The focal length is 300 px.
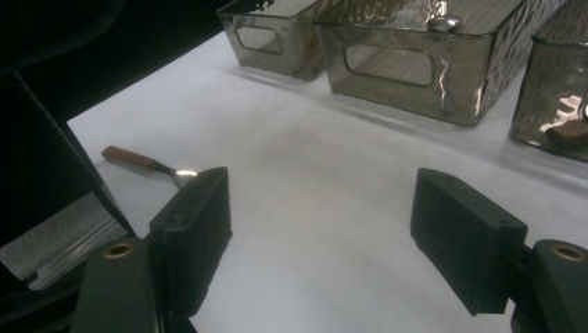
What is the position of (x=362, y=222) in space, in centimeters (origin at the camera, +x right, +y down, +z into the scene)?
(4.7, 3.9, 20.7)

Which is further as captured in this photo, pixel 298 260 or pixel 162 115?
pixel 162 115

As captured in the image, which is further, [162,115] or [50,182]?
[50,182]

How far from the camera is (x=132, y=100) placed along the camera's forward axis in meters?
0.456

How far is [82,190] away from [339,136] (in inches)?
53.15

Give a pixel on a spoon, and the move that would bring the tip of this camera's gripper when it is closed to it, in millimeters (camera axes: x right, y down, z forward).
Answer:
(444,24), offset (165, -171, 233)

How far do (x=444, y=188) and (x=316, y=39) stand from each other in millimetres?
289

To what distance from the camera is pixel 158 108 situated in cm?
41.3

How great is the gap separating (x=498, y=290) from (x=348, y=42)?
0.770 feet

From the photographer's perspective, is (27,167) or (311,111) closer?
(311,111)

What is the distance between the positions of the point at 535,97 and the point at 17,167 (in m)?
1.443

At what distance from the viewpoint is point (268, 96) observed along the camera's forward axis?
1.175 feet

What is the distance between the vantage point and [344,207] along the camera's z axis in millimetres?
220

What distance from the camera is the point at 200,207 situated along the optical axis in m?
0.075

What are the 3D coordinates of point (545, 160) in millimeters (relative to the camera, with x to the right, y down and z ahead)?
(169, -4, 201)

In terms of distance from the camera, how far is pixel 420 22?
377mm

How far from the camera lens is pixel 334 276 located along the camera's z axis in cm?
18.6

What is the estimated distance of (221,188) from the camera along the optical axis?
9.1cm
